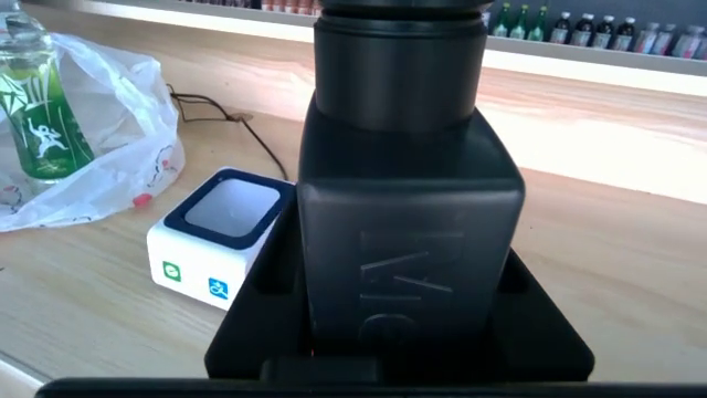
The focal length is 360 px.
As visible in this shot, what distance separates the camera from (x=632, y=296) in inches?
13.83

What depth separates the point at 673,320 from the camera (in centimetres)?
33.0

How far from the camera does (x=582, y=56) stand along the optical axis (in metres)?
0.40

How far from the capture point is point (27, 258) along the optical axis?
33.7 cm

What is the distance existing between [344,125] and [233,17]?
0.54 m

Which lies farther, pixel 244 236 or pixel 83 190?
pixel 83 190

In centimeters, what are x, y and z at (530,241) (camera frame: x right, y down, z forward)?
(20.2, 4.5, 41.3)

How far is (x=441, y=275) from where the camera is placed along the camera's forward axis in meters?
0.07

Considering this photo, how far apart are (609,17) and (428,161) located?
7.471ft

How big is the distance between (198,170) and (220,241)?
245 millimetres

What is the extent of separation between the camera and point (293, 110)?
663 mm

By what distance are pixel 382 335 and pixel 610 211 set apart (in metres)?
0.52

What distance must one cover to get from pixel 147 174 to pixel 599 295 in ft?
1.61

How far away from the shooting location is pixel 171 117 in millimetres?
476

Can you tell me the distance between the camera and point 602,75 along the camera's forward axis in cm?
37.4

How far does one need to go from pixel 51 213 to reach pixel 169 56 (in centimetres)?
45.7

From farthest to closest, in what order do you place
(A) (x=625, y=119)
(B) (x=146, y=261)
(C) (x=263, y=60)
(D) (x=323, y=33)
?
(C) (x=263, y=60), (A) (x=625, y=119), (B) (x=146, y=261), (D) (x=323, y=33)

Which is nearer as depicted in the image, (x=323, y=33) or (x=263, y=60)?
(x=323, y=33)

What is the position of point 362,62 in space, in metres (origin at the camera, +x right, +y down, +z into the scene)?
(0.002, -0.024, 0.062)

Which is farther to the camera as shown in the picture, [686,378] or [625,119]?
[625,119]

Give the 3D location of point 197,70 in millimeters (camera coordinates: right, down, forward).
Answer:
(-296, -252, 689)

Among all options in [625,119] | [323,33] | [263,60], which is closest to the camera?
[323,33]

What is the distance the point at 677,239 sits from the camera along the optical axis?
0.43 meters
